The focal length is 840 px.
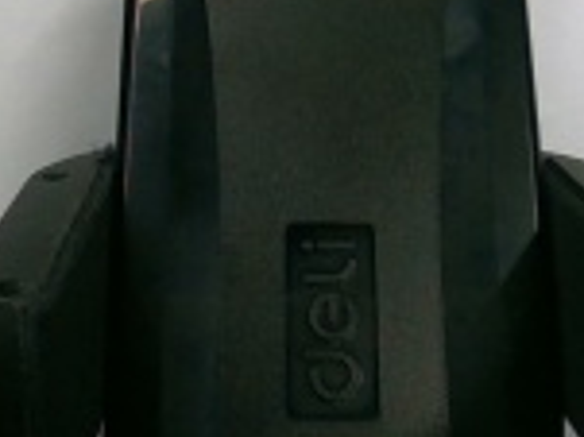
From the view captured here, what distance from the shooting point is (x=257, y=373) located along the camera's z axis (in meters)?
0.078

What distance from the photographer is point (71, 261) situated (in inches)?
2.86

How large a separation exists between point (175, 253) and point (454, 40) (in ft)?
0.119

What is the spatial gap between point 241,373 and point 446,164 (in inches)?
1.13

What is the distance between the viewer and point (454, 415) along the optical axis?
0.258ft

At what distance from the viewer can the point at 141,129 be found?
8.5 centimetres

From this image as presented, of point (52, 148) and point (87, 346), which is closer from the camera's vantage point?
point (87, 346)

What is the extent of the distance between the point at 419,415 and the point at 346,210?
20 millimetres

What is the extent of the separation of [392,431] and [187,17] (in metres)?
0.046

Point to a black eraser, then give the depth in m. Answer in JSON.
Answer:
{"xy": [322, 141], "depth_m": 0.084}

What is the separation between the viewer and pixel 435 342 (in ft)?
0.263

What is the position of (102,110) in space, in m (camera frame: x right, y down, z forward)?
(-0.032, -0.018, 0.140)

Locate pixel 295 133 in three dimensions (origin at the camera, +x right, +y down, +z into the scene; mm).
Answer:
(0, -9, 84)

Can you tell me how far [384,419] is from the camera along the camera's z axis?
78mm

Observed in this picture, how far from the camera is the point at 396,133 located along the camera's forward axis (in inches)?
3.34

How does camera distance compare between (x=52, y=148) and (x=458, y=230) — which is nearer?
(x=458, y=230)

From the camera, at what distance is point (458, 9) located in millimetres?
89
